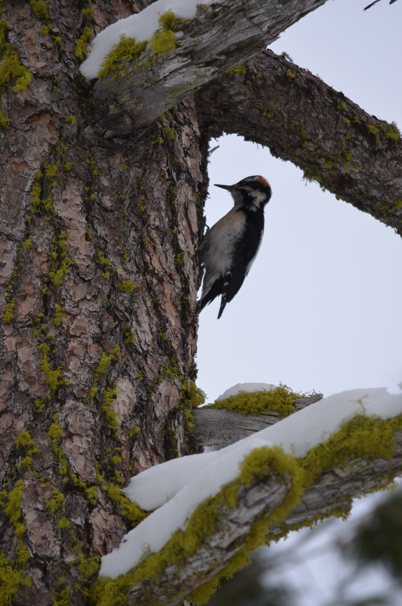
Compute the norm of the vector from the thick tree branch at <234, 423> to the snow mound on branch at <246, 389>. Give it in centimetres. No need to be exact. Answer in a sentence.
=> The thick tree branch at <234, 423> and the snow mound on branch at <246, 389> are 8 centimeters apart.
